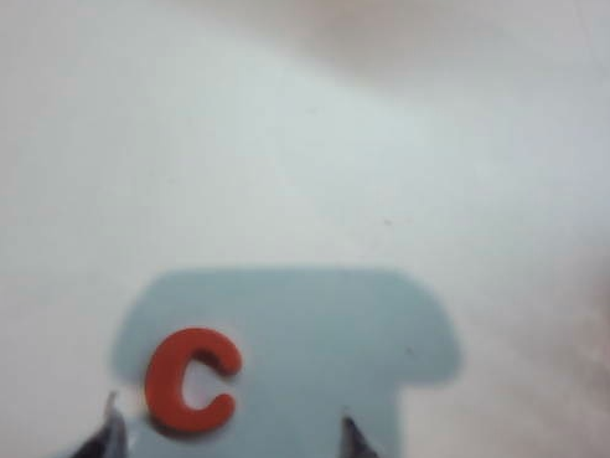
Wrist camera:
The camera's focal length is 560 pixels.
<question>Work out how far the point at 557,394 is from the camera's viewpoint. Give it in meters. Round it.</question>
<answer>Approximately 0.14 meters.</answer>
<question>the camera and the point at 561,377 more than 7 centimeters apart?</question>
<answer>Yes</answer>
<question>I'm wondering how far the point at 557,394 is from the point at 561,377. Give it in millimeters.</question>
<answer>Looks like 4 millimeters.</answer>
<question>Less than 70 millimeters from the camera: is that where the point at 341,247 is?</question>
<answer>No</answer>
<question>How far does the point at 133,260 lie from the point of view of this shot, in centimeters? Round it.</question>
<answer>15 centimeters.</answer>
